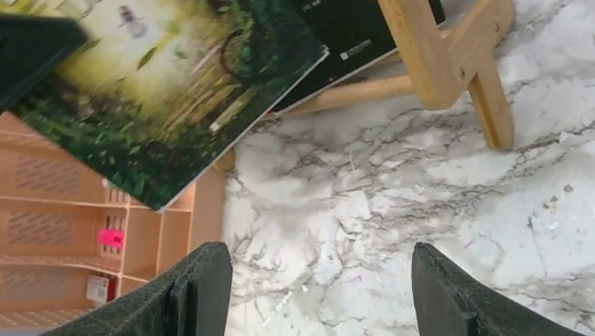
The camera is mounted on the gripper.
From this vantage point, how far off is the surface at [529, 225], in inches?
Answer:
around 13.5 inches
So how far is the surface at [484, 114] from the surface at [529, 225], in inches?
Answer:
around 3.4 inches
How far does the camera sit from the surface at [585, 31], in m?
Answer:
around 0.338 metres
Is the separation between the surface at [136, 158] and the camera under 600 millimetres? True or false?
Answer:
true
